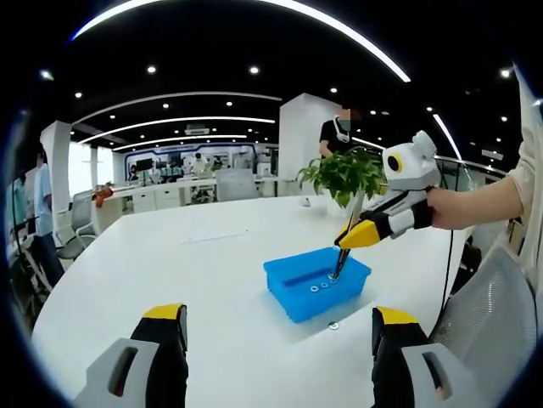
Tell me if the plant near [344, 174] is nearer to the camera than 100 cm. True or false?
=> True.
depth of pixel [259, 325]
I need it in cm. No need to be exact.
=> About 24 cm.
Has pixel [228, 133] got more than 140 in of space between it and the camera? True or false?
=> True.
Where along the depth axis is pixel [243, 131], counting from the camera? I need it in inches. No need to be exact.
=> About 186 in.
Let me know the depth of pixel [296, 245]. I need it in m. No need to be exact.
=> About 0.52 m.
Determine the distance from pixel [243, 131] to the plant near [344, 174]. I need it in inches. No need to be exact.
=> About 195 in.
